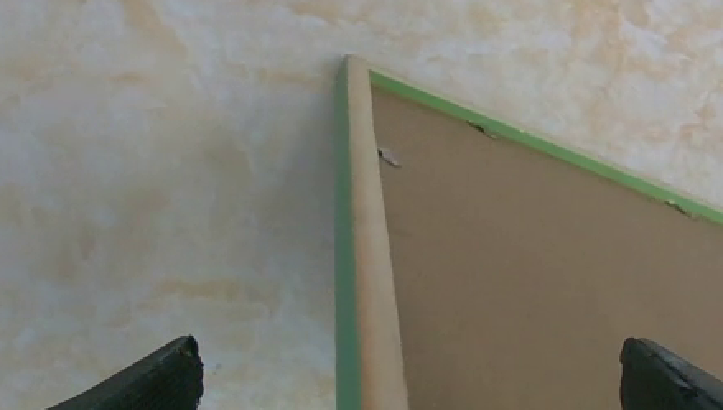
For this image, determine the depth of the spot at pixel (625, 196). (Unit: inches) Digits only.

19.4

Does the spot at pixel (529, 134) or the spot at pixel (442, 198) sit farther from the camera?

spot at pixel (529, 134)

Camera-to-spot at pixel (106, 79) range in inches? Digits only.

17.4

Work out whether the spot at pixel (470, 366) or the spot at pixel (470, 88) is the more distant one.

spot at pixel (470, 88)

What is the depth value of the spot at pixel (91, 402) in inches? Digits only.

4.3

